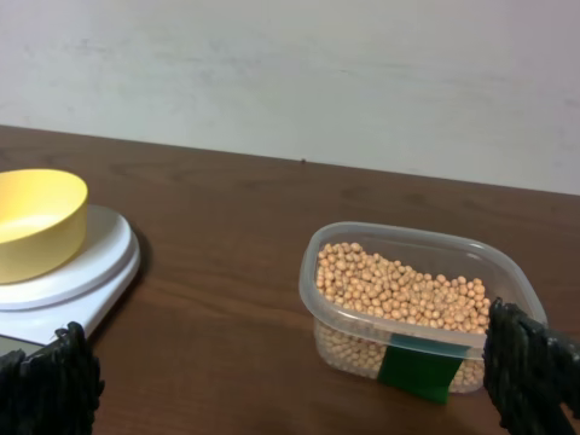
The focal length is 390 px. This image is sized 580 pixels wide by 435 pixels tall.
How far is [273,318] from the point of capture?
1.095ft

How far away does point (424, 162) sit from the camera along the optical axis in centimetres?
59.6

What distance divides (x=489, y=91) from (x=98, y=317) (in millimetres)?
538

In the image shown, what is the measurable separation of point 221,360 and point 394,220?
0.28 meters

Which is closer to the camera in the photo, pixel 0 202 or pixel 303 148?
pixel 0 202

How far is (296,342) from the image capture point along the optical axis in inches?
12.36

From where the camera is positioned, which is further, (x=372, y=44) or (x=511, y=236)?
(x=372, y=44)

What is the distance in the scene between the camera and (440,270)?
1.083 feet

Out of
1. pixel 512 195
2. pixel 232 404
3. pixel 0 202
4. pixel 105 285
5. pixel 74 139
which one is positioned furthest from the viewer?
pixel 74 139

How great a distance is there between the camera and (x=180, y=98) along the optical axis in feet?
1.97

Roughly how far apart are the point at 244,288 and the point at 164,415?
134mm

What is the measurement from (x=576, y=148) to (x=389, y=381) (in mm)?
478

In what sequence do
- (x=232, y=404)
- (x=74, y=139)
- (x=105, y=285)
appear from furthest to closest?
(x=74, y=139), (x=105, y=285), (x=232, y=404)

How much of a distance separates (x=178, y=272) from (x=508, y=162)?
48.9 cm

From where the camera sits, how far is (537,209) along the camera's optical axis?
0.54 meters

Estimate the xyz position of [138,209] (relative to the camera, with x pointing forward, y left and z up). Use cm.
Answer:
(46.7, 18.3, 0.9)

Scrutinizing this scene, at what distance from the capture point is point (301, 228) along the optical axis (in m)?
0.46

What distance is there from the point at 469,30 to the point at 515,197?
0.24 meters

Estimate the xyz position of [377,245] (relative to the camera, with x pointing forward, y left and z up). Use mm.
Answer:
(332, -73, -24)

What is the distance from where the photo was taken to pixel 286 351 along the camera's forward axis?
1.004 feet

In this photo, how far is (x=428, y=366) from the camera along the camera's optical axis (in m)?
0.25

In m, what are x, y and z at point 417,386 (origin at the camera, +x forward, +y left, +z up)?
(0.273, -0.088, -0.116)

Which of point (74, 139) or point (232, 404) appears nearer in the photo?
point (232, 404)
